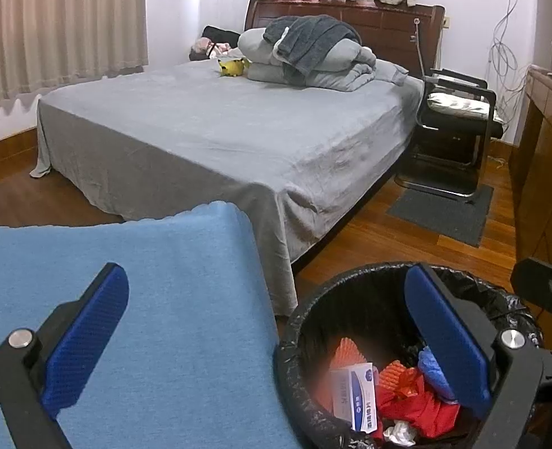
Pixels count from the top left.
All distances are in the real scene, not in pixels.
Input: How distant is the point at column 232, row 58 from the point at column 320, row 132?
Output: about 130.4 cm
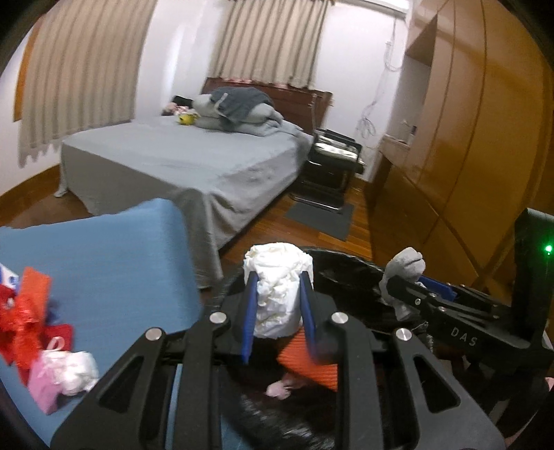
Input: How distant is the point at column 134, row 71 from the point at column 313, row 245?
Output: about 275.6 cm
